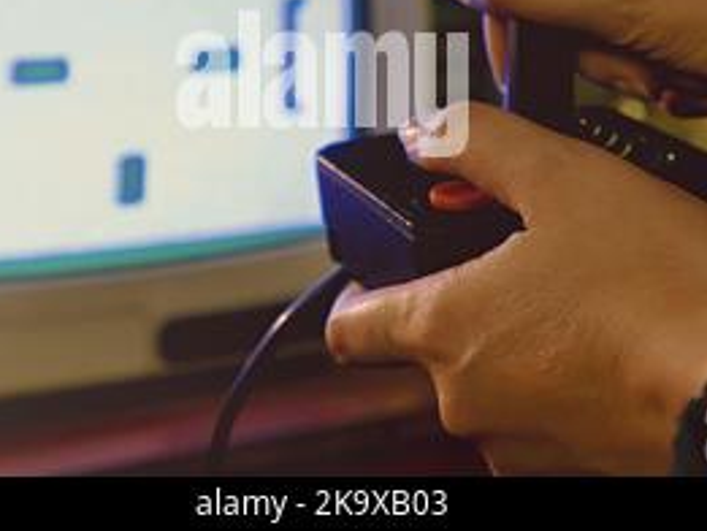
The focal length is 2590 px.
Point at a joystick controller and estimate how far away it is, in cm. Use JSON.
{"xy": [540, 88], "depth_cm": 101.9}
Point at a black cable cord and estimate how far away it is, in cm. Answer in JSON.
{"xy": [264, 358], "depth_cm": 109.3}
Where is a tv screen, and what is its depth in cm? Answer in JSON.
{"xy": [79, 47], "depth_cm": 128.4}
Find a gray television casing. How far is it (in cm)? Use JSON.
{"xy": [41, 312], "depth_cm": 128.4}
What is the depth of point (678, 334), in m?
0.93
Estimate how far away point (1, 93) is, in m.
1.27
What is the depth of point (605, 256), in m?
0.94
